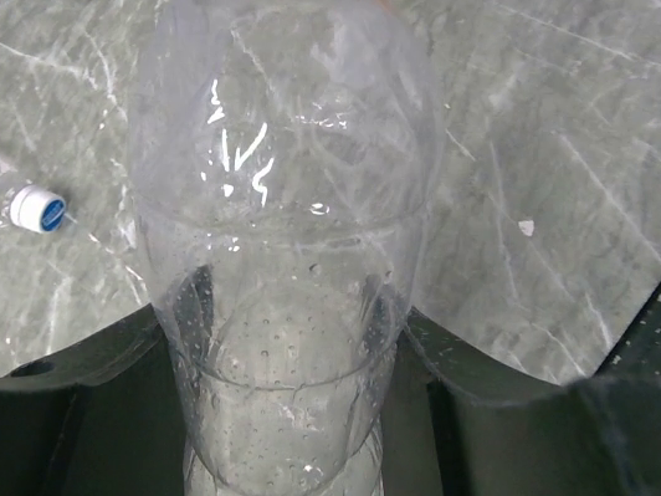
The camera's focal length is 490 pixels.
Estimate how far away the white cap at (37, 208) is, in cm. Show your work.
Real size ≈ 2.9 cm
Opposite edges: (29, 229), (45, 190)
Size in pixels = sqrt((45 - 29)^2 + (229 - 190)^2) = 42 px
Distance = focal length * real size / size in pixels = 490 * 2.9 / 42 = 33.8 cm
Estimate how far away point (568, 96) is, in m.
0.29
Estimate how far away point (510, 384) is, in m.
0.07
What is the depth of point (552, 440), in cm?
3.9
